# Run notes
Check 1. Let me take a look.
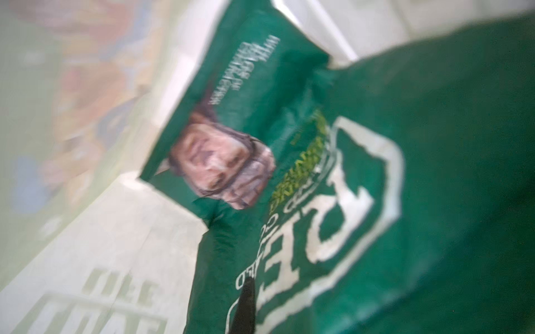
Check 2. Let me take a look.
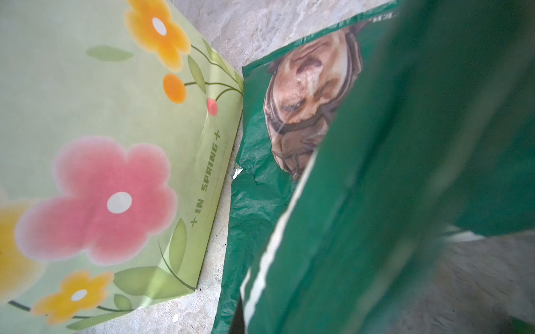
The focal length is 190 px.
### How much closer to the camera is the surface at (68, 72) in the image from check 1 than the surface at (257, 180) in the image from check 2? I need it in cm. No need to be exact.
7

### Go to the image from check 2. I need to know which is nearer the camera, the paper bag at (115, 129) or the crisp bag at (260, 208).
paper bag

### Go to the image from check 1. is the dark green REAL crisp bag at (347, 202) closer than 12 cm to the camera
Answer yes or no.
yes

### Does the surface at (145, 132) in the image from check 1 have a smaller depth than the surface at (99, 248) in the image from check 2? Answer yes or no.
no

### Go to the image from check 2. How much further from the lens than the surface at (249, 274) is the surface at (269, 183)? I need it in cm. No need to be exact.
5

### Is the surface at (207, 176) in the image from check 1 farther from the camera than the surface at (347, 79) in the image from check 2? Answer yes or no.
yes

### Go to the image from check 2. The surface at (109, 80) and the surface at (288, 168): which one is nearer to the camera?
surface at (109, 80)

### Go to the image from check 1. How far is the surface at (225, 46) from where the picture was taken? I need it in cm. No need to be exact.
13

